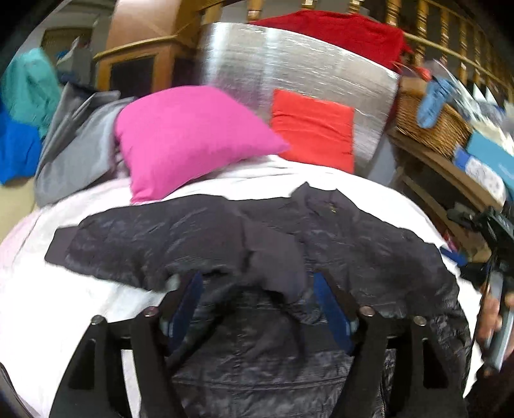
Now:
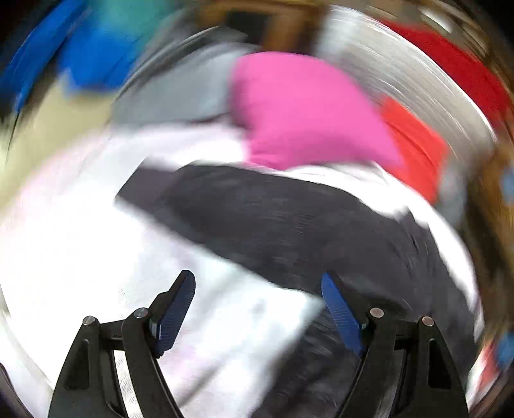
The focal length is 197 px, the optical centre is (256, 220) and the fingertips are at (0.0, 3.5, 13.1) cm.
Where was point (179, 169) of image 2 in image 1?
[79, 224]
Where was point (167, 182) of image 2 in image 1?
[71, 237]
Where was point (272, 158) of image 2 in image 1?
[150, 191]
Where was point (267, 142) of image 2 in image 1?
[143, 178]
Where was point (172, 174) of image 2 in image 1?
[75, 229]
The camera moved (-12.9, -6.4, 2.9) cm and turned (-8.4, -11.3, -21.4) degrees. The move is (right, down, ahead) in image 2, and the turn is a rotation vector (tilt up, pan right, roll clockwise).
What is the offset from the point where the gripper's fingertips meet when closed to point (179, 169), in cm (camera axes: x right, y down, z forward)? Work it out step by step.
Match in image 1: (79, 224)
Lens distortion: too large to triangulate
Estimated depth ≈ 27.3 cm
Right of the camera ≈ -11.7 cm
Down from the camera ≈ -7.6 cm
Offset = (right, down, depth) - fingertips = (-11.7, -7.6, 27.3) - (0.0, 3.5, 13.1) = (-11.7, -11.1, 14.2) cm
Between the fingers? no
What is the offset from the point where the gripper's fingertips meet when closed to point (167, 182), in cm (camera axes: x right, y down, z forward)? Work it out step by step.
Match in image 1: (71, 237)
Lens distortion: too large to triangulate
Estimated depth ≈ 25.1 cm
Right of the camera ≈ -12.5 cm
Down from the camera ≈ -5.3 cm
Offset = (right, down, depth) - fingertips = (-12.5, -5.3, 25.1) - (0.0, 3.5, 13.1) = (-12.5, -8.8, 12.0) cm
Between the fingers? no
